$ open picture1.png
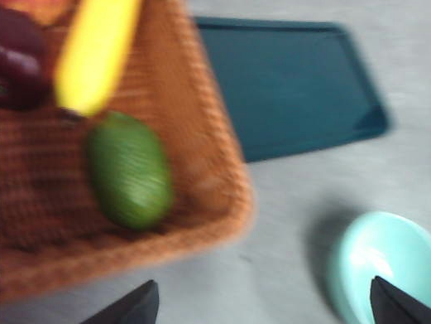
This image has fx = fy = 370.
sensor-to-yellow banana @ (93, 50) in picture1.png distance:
28.0 cm
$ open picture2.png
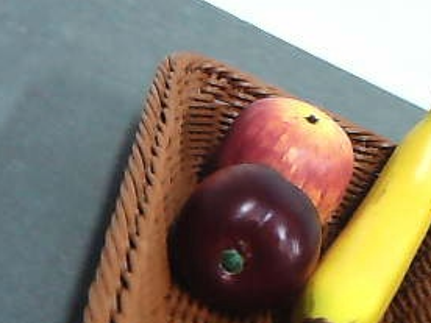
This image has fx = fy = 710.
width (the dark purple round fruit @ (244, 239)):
6.2 cm
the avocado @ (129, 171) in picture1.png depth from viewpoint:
25.1 cm
